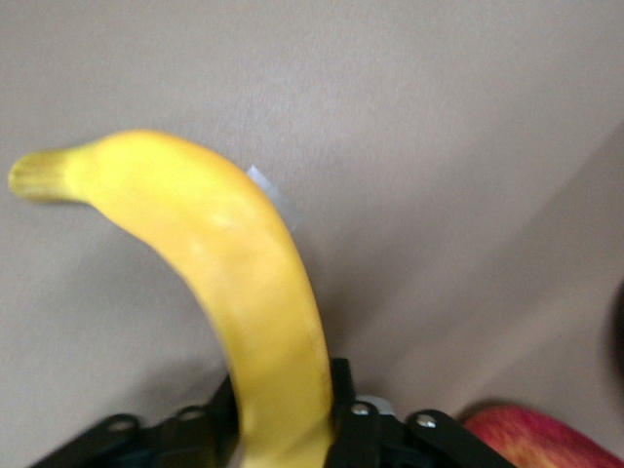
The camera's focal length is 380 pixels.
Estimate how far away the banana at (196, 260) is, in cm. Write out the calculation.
Actual size ≈ 12.4 cm
Endpoints: (95, 141), (329, 418)
Size in pixels = √((329 − 95)² + (418 − 141)²) = 363 px
Depth = focal length × actual size ÷ size in pixels = 380 × 12.4 ÷ 363 = 13.0 cm
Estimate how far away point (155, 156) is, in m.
0.121
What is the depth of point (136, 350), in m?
0.150
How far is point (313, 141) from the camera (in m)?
0.154
